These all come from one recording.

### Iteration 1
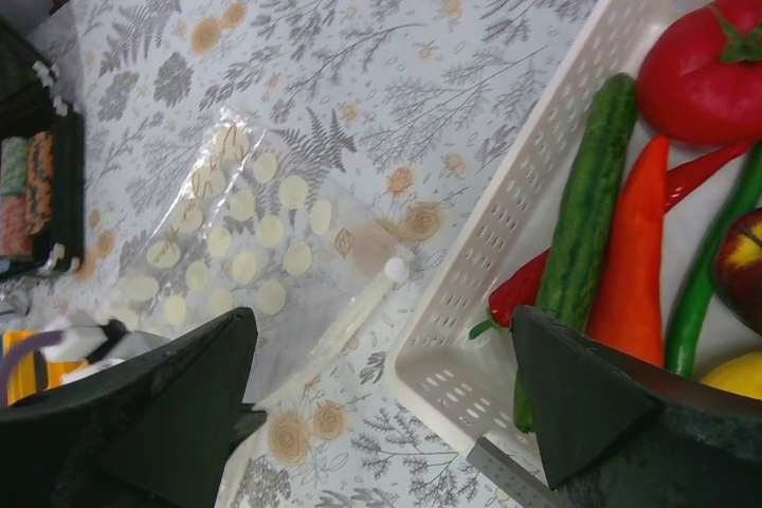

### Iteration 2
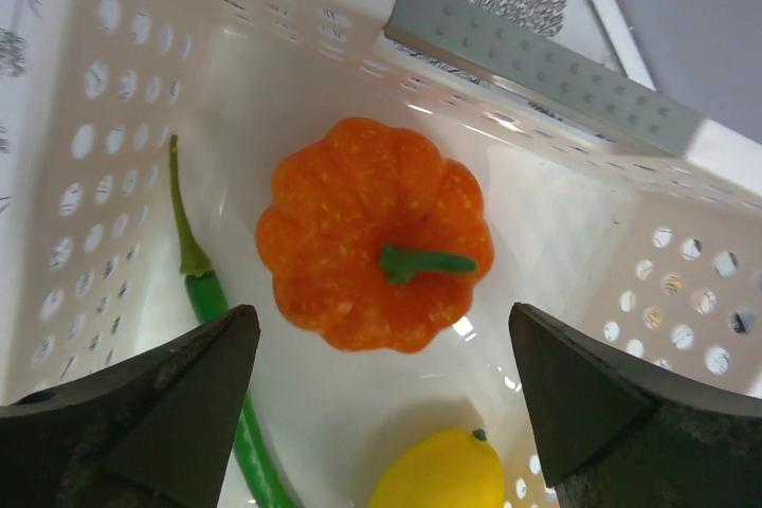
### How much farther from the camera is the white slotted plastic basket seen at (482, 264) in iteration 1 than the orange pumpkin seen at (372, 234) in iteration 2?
14.4 cm

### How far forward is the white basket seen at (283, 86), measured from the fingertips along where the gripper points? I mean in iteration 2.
about 7.9 cm

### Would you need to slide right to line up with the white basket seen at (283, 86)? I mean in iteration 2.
no

